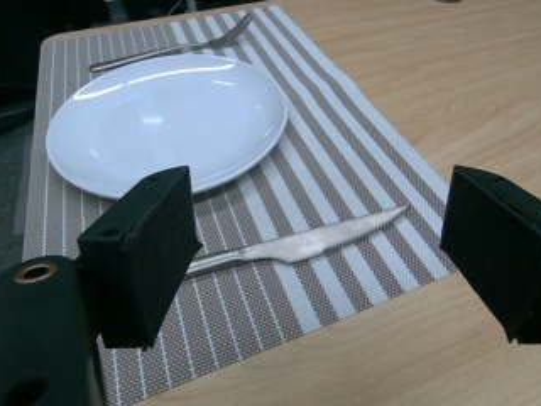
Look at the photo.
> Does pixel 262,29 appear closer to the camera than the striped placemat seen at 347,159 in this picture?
No.
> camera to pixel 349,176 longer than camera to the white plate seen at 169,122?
No.
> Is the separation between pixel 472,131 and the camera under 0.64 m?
Yes.
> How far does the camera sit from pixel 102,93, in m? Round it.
Approximately 0.36 m.
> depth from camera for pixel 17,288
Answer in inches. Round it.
Approximately 3 in.
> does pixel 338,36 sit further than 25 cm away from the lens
Yes.
